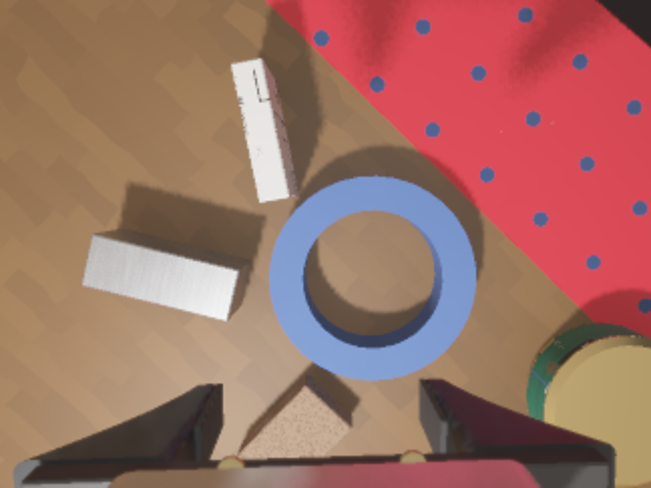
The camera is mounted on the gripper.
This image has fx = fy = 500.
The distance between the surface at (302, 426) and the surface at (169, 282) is 4.4 in.
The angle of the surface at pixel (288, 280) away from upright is 90°.
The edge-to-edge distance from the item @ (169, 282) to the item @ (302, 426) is 2.3 in.
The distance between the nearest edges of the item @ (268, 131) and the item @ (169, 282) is 1.5 in.
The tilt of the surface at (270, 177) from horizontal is 0°.
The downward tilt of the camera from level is 83°.
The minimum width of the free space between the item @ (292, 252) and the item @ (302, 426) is 0.6 in.
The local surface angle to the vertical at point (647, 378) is 90°.
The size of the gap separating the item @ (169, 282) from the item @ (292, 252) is 0.5 in.
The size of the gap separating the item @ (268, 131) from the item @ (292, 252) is 0.2 in.
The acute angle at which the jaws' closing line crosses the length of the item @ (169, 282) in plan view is 15°.
